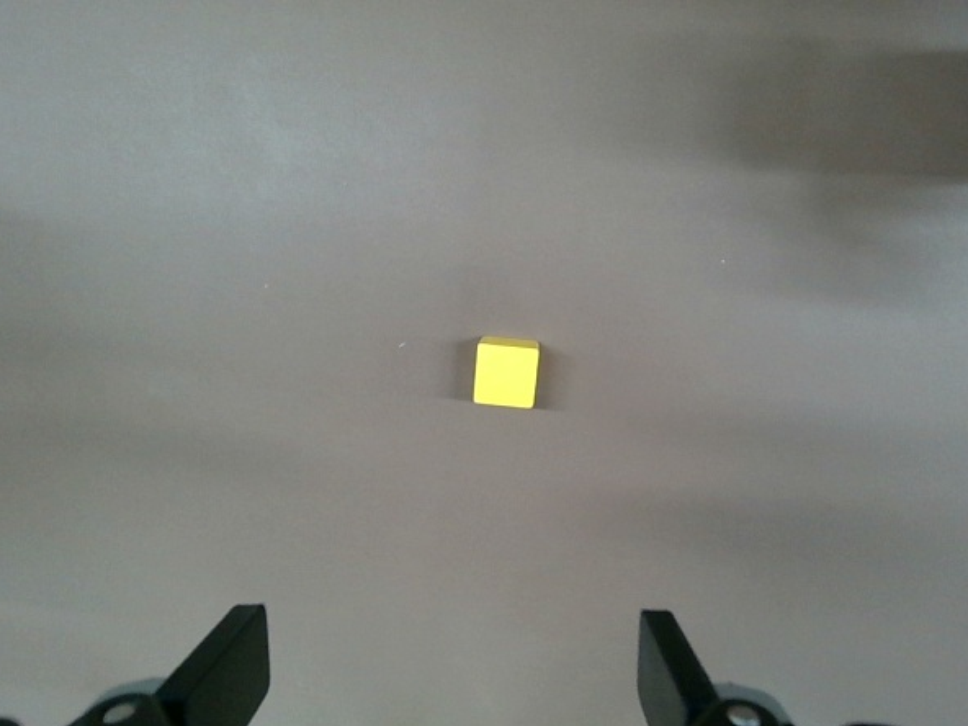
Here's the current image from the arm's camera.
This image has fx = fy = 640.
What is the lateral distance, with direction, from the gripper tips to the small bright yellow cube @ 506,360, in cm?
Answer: Estimate: 1.8 centimetres to the right.
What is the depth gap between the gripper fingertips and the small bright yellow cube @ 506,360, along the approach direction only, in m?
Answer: The small bright yellow cube @ 506,360 is 0.356 metres ahead.
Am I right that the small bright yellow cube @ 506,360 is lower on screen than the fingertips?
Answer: No.
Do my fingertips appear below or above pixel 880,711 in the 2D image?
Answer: In the 2D image, the fingertips are above pixel 880,711.
